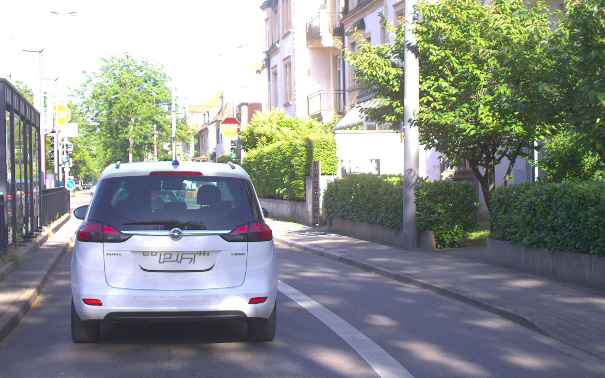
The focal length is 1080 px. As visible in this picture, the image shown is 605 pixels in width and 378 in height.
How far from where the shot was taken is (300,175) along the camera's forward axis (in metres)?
33.6

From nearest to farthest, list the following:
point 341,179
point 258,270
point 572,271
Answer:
1. point 258,270
2. point 572,271
3. point 341,179

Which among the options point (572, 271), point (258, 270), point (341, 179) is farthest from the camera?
point (341, 179)

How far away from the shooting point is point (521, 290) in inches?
527

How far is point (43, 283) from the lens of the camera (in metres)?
14.1

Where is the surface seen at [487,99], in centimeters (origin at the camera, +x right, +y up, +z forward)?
(348, 159, 2006)

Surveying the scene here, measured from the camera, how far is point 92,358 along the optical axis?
900 cm

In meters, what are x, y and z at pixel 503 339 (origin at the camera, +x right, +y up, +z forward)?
(1.91, -1.45, 10.20)

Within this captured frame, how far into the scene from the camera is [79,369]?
845 centimetres

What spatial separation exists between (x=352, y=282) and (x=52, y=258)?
5.58 metres

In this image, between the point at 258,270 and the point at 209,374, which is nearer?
the point at 209,374

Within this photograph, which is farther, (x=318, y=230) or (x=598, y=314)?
(x=318, y=230)

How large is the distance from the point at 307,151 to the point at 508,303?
19.9 meters

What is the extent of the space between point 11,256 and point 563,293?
26.1 feet

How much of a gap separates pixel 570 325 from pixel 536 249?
4.56m

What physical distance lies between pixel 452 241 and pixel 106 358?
39.2 ft

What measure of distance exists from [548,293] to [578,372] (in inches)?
183

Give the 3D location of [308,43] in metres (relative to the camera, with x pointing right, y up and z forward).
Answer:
(0.42, 6.84, 52.47)

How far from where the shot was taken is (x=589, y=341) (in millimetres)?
9885

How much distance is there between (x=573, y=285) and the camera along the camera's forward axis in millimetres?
13657

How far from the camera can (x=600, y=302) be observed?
475 inches

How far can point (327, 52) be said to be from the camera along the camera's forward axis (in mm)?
52642
